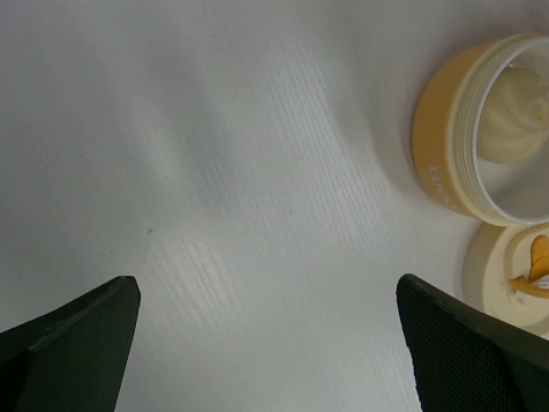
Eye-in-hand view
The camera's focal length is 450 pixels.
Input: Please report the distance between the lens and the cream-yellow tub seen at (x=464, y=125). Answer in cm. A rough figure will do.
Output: 26 centimetres.
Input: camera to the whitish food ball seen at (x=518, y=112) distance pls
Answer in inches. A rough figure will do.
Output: 11 inches.
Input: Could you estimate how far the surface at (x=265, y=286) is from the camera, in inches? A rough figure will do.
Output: 11 inches.
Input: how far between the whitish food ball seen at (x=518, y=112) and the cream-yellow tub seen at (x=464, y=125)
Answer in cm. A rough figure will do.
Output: 4 centimetres.
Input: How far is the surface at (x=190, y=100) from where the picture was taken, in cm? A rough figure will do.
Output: 25 centimetres.
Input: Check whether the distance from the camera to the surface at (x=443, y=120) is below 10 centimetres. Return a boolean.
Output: False
